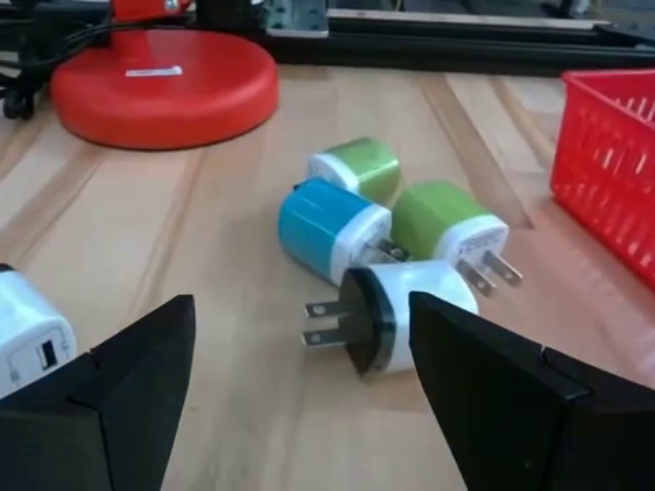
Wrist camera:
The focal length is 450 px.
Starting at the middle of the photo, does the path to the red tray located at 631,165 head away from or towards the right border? Towards.
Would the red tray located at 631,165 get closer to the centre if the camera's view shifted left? No.
